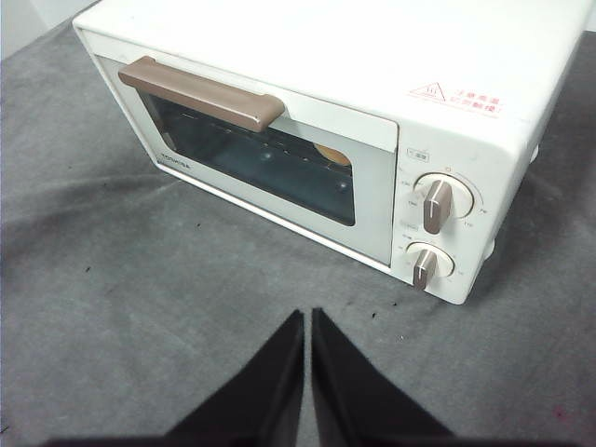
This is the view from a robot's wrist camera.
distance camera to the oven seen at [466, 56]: 256 millimetres
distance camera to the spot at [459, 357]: 353 millimetres
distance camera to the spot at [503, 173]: 223 millimetres
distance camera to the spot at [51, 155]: 577 millimetres
